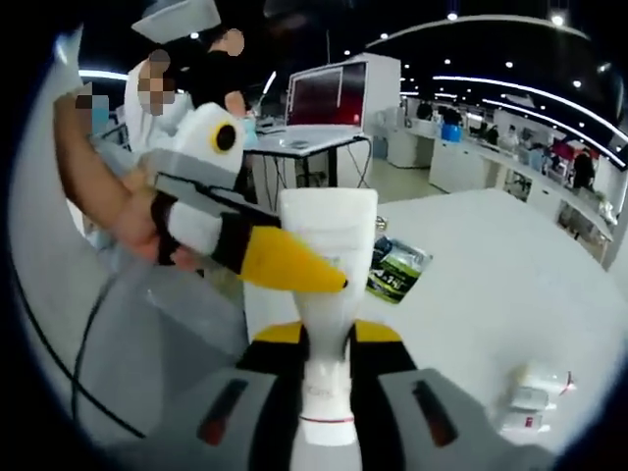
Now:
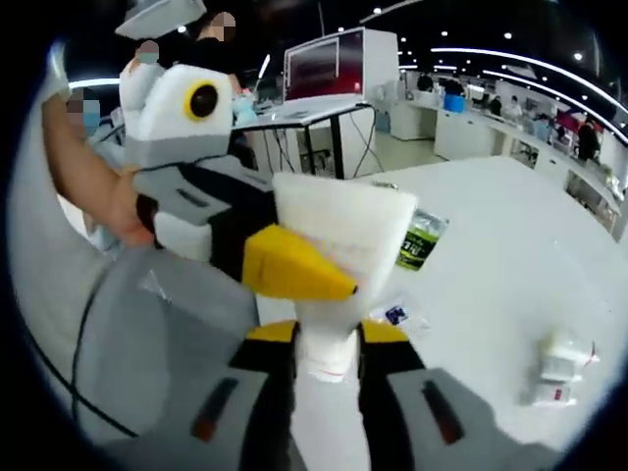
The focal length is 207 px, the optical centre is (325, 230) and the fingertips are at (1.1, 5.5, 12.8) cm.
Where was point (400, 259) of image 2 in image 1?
[383, 292]
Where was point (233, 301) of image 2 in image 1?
[224, 318]
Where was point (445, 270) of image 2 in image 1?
[425, 303]
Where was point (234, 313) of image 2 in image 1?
[224, 330]
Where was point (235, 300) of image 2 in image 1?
[226, 318]
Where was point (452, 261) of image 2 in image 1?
[433, 294]
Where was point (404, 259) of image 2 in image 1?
[386, 292]
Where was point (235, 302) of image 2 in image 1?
[226, 320]
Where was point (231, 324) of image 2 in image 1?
[221, 339]
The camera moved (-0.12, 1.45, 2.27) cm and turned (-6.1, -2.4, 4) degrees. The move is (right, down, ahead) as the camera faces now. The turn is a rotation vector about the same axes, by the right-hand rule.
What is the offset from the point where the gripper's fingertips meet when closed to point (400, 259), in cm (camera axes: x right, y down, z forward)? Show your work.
Match in image 1: (383, 292)
Lens distortion: small
Corrected for the turn = (383, 292) rotated by (6.1, 2.4, -4) degrees = (394, 265)
Shift in x = 394 − 400 = -6 px, too small to triangulate
Depth ≈ 28.5 cm
Right of the camera ≈ 10.9 cm
Down from the camera ≈ 4.2 cm
From the fingertips = (right, down, depth) − fingertips = (10.9, 4.2, 28.5) − (1.1, 5.5, 12.8) = (9.8, -1.3, 15.7) cm
Is that point where the fingertips would close? no
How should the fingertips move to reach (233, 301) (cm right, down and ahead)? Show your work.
Match in image 1: (224, 318)
Lens distortion: too large to triangulate
Depth ≈ 23.6 cm
Right of the camera ≈ -12.0 cm
Down from the camera ≈ 9.2 cm
From the fingertips = (right, down, depth) − fingertips = (-12.0, 9.2, 23.6) − (1.1, 5.5, 12.8) = (-13.1, 3.7, 10.8) cm
Is that point where the fingertips would close? no
